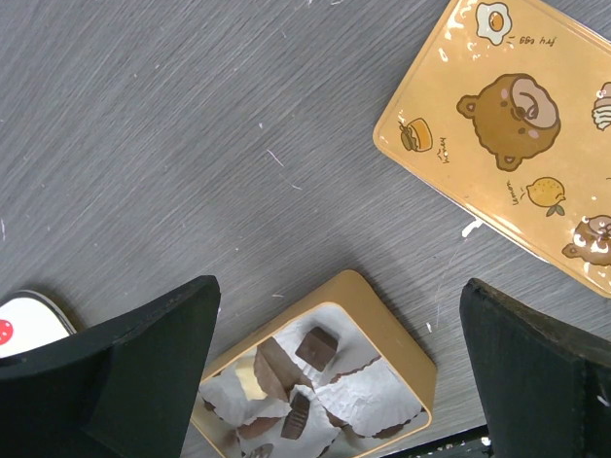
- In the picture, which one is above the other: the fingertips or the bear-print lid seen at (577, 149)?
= the bear-print lid seen at (577, 149)
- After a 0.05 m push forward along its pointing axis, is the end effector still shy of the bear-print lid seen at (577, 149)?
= yes
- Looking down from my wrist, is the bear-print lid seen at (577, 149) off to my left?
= no
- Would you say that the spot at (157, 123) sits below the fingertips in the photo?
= no
